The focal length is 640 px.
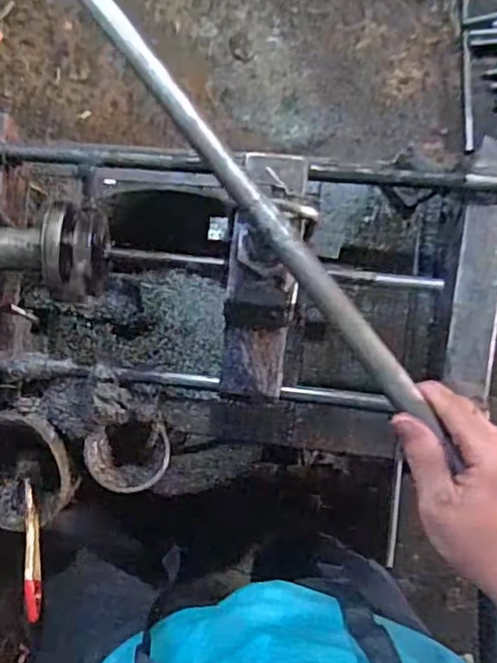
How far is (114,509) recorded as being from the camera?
3.817ft

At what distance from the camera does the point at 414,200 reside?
699 mm

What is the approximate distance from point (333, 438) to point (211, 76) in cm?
95.2

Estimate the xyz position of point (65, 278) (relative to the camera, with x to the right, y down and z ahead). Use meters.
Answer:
(-0.159, -0.042, 0.544)

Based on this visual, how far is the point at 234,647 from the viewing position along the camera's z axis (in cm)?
42.8

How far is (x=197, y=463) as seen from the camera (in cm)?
104.0

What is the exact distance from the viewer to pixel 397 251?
0.691 m

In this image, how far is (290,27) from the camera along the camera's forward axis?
1.413 metres

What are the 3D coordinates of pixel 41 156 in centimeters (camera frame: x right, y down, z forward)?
(-21.2, -17.1, 65.0)

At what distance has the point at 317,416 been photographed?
0.677 meters

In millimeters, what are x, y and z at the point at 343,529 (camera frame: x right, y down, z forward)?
(178, 391, 1241)

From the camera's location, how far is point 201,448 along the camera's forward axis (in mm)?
1043

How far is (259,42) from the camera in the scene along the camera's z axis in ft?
4.611

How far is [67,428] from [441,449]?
1.229 ft
